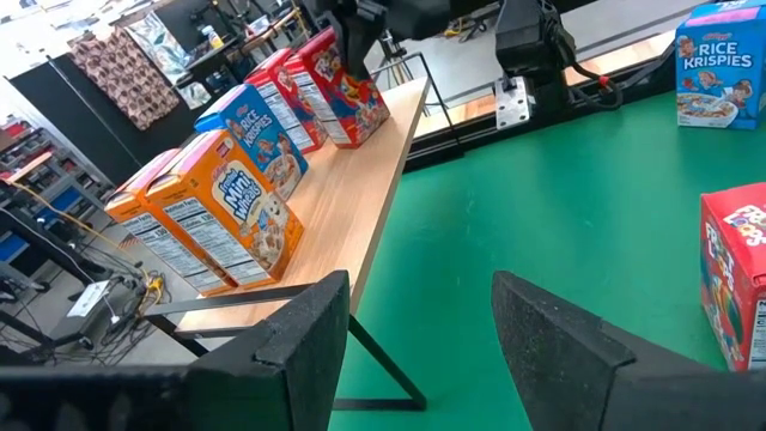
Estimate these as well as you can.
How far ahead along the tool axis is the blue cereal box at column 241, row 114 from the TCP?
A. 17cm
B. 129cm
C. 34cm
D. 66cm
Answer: C
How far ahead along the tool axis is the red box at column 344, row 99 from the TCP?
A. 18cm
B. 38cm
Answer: B
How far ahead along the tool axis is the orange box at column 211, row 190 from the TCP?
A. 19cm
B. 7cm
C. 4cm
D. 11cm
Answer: A
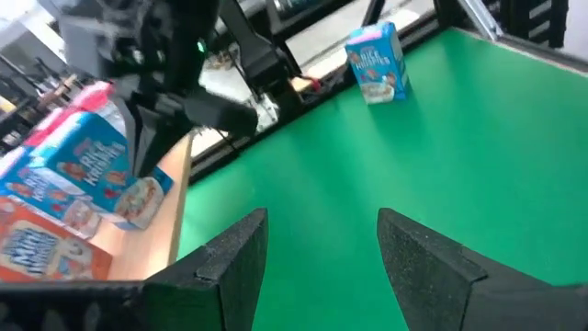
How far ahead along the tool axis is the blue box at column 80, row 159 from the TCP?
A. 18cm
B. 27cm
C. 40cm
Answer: A
